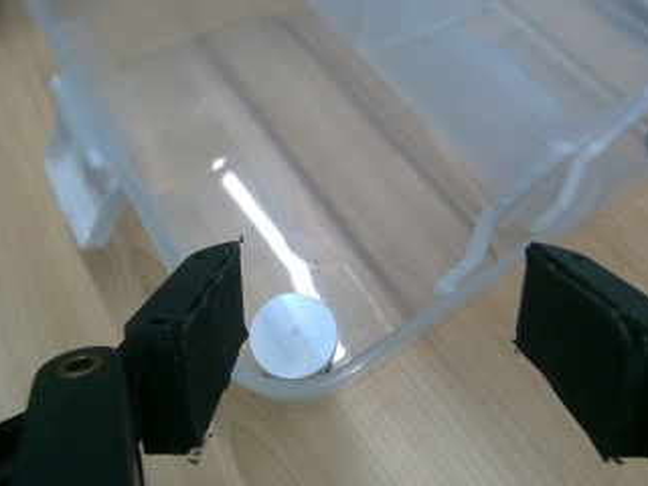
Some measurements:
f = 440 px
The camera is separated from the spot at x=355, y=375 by 9.5 in.
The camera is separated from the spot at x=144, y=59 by 14.2 in.
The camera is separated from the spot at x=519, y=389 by 9.7 in.
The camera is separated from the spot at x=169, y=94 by 13.5 in.
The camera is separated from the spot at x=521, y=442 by 9.1 in.
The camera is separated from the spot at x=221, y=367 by 3.4 in.
